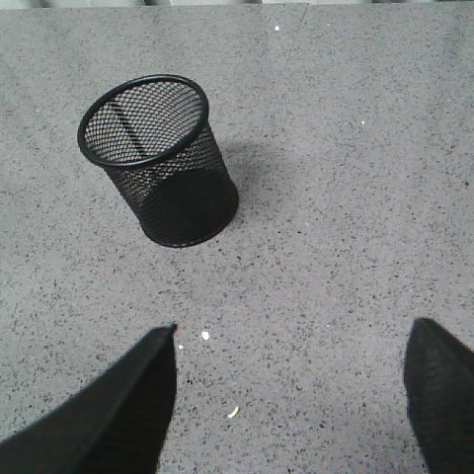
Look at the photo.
Distance of the bucket at (161, 163) from the gripper fingertips? (in cm) 21.5 cm.
